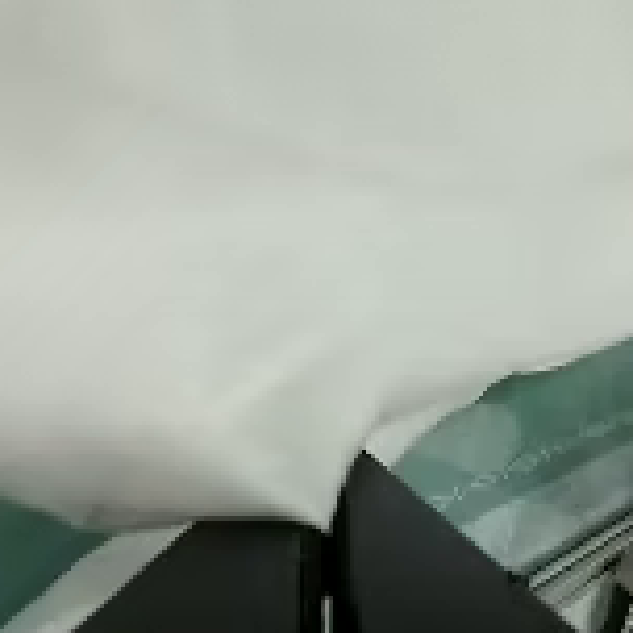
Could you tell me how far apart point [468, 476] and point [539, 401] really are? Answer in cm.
Around 5.2 cm
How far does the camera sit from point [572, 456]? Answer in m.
Around 0.492 m
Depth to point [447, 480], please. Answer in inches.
Around 16.0 in
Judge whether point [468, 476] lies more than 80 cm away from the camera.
No
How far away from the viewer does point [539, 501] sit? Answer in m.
Around 0.477 m
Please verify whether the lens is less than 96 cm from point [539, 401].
Yes
